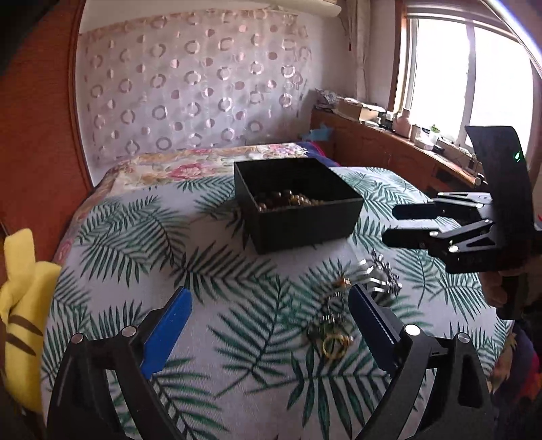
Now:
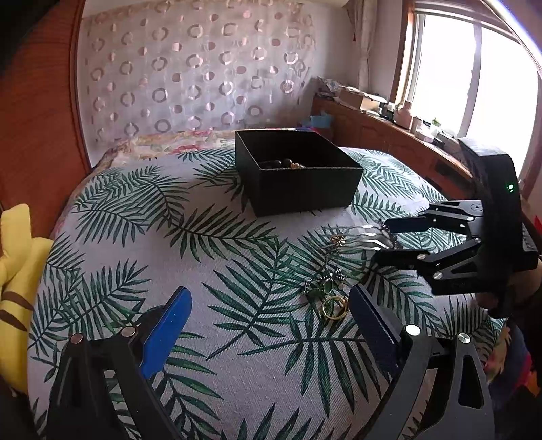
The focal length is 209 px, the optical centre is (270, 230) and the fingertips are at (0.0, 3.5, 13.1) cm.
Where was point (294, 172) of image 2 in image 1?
[293, 211]
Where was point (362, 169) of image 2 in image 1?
[362, 200]
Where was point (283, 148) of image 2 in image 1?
[282, 178]
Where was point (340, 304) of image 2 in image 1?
[340, 342]
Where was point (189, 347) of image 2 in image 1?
[197, 386]
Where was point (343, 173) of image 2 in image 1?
[343, 207]
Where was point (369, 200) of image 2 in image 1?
[370, 227]
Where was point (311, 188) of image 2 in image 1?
[311, 223]
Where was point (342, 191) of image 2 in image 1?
[343, 223]
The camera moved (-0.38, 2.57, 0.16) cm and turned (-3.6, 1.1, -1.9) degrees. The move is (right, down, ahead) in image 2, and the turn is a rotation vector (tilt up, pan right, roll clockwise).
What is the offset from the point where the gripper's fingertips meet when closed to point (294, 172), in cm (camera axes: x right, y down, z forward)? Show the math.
Match in image 1: (293, 211)
Lens distortion: too large to triangulate
Depth ≈ 19.2 cm
Right of the camera ≈ 2.3 cm
Down from the camera ≈ -5.5 cm
From the fingertips = (right, down, depth) − fingertips = (2.3, -5.5, 19.2) − (0.0, 3.5, 13.1) = (2.3, -9.0, 6.1) cm
Would closing now pinch that exact spot? no
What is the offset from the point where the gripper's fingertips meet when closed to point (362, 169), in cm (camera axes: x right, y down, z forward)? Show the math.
Match in image 1: (362, 200)
Lens distortion: too large to triangulate
Depth ≈ 21.6 cm
Right of the camera ≈ 10.6 cm
Down from the camera ≈ -7.0 cm
From the fingertips = (right, down, depth) − fingertips = (10.6, -7.0, 21.6) − (0.0, 3.5, 13.1) = (10.6, -10.5, 8.5) cm
Would closing now pinch that exact spot? no
